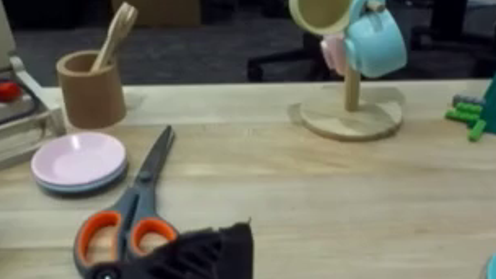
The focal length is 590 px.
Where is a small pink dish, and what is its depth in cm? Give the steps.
Pixel: (82, 157)
Opposite edges: (33, 159), (124, 159)
Apparent size = 124 − 33 = 91 px
Real size ≈ 7.9 cm
Distance = focal length × real size ÷ apparent size = 590 × 7.9 ÷ 91 = 51.2 cm
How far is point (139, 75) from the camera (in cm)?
272.4
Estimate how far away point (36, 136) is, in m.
0.561
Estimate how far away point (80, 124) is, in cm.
59.0
